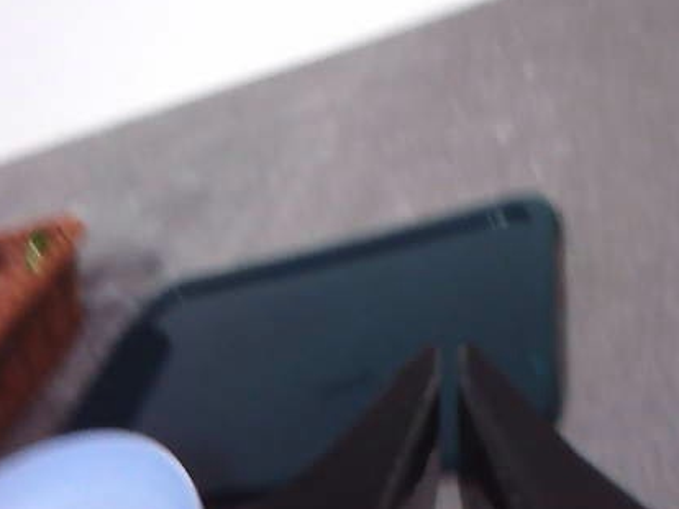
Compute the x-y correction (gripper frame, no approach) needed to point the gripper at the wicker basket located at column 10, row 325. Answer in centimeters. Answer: The sideways and vertical offset from the gripper's axis to the wicker basket located at column 10, row 325 is 23.7 cm left and 14.5 cm down.
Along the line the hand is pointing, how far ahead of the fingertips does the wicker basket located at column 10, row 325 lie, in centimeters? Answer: The axial distance from the jaws to the wicker basket located at column 10, row 325 is 24.7 cm.
